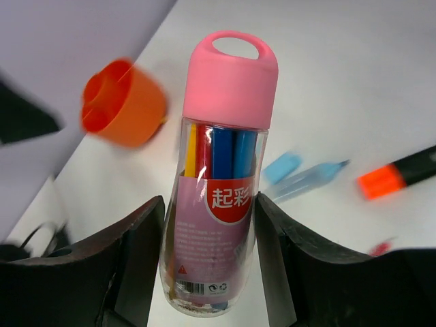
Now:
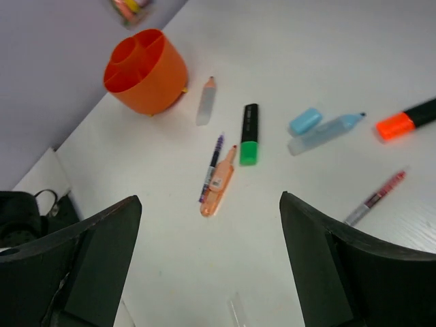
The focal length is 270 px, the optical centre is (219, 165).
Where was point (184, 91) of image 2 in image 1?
[163, 120]
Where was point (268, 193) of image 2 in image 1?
hidden
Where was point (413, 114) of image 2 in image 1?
[403, 170]
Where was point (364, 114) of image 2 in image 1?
[344, 164]
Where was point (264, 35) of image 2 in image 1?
[243, 54]
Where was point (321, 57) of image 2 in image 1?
[302, 84]
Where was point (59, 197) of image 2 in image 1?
[58, 228]
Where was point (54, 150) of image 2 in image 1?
[54, 179]
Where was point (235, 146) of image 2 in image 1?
hidden
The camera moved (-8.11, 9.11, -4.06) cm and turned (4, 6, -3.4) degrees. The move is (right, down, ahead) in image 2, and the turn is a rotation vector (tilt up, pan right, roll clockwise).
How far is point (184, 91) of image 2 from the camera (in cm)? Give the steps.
Same point in image 1: (163, 120)
Lens distortion: small
Corrected for the turn = (163, 120) rotated by (-4, -6, 3.4) degrees = (136, 134)
Disparity in x = 136 - 184 = -48 px
Pixels from centre = 136 - 219 = -83 px
Depth = (focal length × move right - pixels from centre × move ahead) / disparity = (270 × (-8.11) - (-83) × (-4.06)) / (-48) = (-2189.7 - 336.98) / (-48) = -2526.68 / (-48) = 52.6 cm
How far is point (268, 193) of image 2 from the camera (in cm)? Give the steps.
Same point in image 1: hidden, so can't triangulate
Depth by eye ≈ 36.8 cm
